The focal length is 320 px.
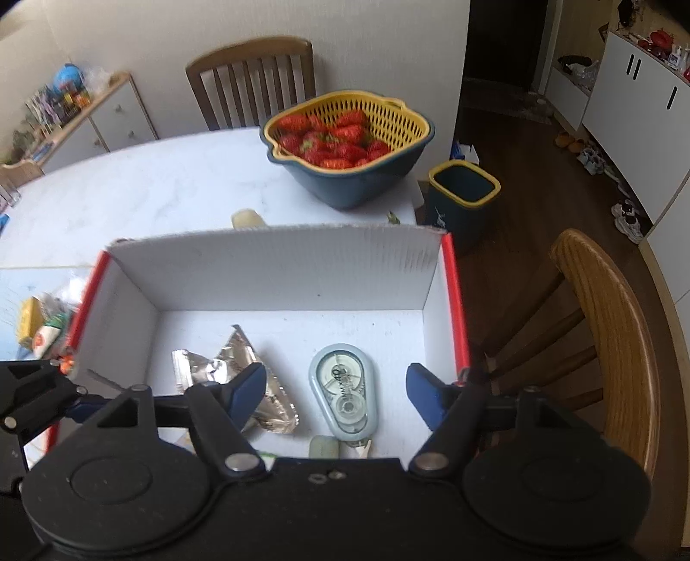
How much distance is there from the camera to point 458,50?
81.8cm

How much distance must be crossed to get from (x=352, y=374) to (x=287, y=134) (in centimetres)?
28.3

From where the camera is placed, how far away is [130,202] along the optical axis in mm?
425

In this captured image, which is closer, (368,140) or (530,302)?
(368,140)

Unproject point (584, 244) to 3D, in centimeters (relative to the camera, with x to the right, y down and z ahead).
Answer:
(29.6, -6.2, 30.2)

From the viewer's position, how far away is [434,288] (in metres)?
0.24

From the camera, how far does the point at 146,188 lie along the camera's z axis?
0.44 meters

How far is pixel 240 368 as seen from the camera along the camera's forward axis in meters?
0.23

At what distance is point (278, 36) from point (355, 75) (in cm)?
31.5

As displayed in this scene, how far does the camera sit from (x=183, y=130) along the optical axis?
3.792ft

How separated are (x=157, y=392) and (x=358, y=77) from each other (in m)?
1.14

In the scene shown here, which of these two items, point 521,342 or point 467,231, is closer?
point 521,342

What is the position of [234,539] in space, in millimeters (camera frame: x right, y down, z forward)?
(-16, 37, 37)

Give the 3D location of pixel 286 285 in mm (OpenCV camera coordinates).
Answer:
(-43, -8, 268)

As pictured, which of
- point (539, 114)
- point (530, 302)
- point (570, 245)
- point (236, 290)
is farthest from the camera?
point (539, 114)

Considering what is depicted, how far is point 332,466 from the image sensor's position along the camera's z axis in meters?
0.06

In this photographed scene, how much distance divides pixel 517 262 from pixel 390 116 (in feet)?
3.51

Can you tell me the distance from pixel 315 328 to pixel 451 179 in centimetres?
107.4

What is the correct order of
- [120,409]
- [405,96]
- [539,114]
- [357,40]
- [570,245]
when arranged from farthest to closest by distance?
[539,114] → [405,96] → [357,40] → [570,245] → [120,409]

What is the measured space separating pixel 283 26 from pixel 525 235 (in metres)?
1.30

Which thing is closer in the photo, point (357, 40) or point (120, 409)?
point (120, 409)

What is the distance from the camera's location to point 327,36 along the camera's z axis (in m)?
0.83

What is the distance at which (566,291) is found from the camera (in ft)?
3.53
